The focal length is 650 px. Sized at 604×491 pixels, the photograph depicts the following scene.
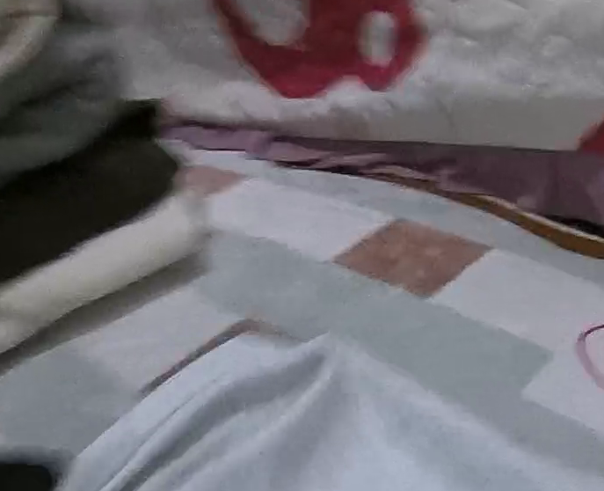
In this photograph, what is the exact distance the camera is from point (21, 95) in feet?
1.035

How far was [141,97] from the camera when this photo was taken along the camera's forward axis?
66.1 cm

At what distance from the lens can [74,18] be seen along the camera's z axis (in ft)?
1.066

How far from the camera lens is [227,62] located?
569mm

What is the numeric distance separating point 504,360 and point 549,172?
0.151 meters

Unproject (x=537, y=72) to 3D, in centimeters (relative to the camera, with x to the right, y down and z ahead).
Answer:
(13.2, -10.5, 35.6)

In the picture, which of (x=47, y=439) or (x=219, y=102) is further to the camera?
(x=219, y=102)

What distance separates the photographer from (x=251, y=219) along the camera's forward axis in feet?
1.435

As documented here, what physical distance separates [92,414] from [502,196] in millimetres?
283

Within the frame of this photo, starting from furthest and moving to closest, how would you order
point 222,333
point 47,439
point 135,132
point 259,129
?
1. point 259,129
2. point 135,132
3. point 222,333
4. point 47,439

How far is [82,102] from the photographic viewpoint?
33.9 centimetres

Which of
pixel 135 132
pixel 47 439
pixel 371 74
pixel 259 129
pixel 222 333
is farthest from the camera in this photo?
pixel 259 129

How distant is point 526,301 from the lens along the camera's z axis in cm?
32.2

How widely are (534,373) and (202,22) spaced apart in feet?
1.411

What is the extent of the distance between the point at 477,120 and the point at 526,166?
42 millimetres

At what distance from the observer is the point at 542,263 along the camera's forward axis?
351 mm

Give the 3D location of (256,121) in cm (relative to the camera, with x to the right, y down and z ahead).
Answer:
(-3.8, -10.6, 55.5)

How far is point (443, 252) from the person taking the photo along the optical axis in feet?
1.212

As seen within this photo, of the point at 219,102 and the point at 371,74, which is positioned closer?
the point at 371,74

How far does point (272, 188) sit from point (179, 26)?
0.219m

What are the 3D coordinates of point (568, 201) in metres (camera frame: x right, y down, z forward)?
(0.160, -0.033, 0.380)

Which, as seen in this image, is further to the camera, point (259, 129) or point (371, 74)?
point (259, 129)

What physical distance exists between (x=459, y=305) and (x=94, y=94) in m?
0.222
